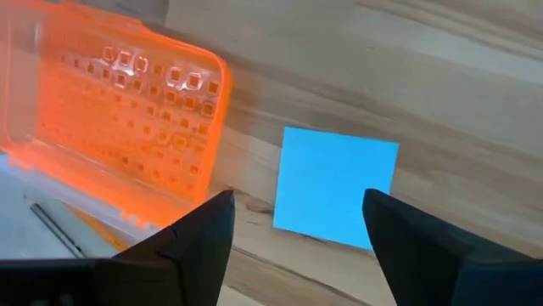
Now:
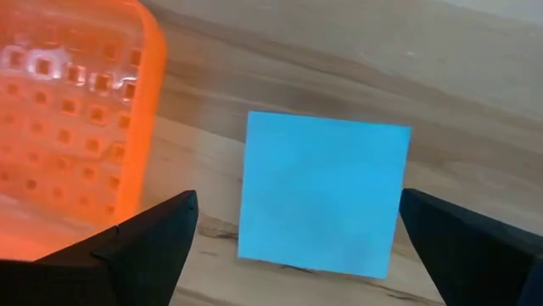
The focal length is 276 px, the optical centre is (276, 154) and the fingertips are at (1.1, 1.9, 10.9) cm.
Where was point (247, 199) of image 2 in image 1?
[281, 188]
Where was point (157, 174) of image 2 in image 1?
[220, 165]
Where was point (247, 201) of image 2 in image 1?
[281, 189]
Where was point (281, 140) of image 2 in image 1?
[304, 148]
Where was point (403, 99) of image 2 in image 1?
[396, 123]
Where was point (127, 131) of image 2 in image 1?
[205, 136]
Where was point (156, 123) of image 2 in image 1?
[224, 131]
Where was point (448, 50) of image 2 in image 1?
[430, 89]
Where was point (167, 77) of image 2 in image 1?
[233, 101]
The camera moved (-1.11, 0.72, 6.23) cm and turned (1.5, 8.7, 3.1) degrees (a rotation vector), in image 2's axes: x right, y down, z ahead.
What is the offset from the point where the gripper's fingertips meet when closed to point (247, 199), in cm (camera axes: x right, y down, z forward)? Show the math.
Match in image 1: (281, 188)
Lens distortion: small
Without the rotation = (281, 188) rotated by (-1.5, -8.7, -3.1) degrees = (241, 197)
Disparity in x = 241 − 247 = -6 px, too small to triangulate
Estimated depth ≈ 12.4 cm
Right of the camera = (x − centre x) × depth ÷ focal length = (247 − 276) × 12.4 ÷ 276 = -1.3 cm
Down from the camera = (y − centre y) × depth ÷ focal length = (199 − 154) × 12.4 ÷ 276 = 2.0 cm
Offset = (right, down, depth) − fingertips = (-1.3, 2.0, 12.4) − (1.1, 1.9, 10.9) = (-2.4, 0.1, 1.5) cm
Would the fingertips close on that exact spot? maybe
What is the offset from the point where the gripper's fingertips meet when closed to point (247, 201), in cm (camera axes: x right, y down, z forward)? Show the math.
Match in image 1: (281, 189)
Lens distortion: small
Without the rotation = (281, 189) rotated by (-1.5, -8.7, -3.1) degrees = (241, 198)
Disparity in x = 241 − 247 = -6 px, too small to triangulate
Estimated depth ≈ 12.5 cm
Right of the camera = (x − centre x) × depth ÷ focal length = (247 − 276) × 12.5 ÷ 276 = -1.3 cm
Down from the camera = (y − centre y) × depth ÷ focal length = (201 − 154) × 12.5 ÷ 276 = 2.1 cm
Offset = (right, down, depth) − fingertips = (-1.3, 2.1, 12.5) − (1.1, 1.9, 10.9) = (-2.4, 0.2, 1.6) cm
Would the fingertips close on that exact spot? maybe
